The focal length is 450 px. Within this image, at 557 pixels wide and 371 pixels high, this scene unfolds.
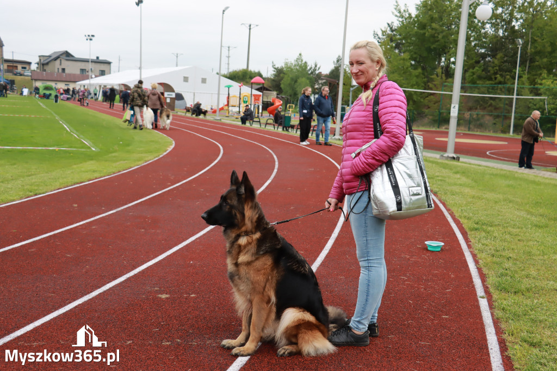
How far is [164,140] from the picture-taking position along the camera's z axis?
19.6 meters

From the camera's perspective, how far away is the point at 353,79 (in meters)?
3.49

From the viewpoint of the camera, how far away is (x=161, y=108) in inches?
977

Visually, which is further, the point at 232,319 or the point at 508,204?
the point at 508,204

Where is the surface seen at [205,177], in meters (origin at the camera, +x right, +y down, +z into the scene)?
(-1.92, -0.22, 11.88)

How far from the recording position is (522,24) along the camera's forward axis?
48781 millimetres

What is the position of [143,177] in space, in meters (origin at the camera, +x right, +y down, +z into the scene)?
(-3.47, -0.22, 11.59)

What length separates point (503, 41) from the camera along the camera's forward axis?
166ft

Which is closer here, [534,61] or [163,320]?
[163,320]

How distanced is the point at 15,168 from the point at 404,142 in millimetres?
12217

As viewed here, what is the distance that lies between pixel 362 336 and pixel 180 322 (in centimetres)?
165

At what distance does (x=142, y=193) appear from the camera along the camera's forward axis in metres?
9.77

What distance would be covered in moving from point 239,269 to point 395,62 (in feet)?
169

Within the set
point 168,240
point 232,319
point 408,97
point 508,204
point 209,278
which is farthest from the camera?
point 408,97

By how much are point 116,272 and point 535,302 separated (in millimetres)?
4661

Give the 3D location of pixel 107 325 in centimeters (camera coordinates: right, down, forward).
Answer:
(-154, 127, 408)

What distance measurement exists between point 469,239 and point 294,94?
7248 cm

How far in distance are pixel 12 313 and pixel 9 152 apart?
12699 millimetres

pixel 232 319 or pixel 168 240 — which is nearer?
pixel 232 319

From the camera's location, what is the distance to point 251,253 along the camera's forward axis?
3502 millimetres

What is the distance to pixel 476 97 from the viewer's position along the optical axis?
135 ft

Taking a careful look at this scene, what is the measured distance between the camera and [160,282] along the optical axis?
5.10 meters

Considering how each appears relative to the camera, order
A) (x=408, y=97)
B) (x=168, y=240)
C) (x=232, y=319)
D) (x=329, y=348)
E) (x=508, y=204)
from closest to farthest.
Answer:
1. (x=329, y=348)
2. (x=232, y=319)
3. (x=168, y=240)
4. (x=508, y=204)
5. (x=408, y=97)
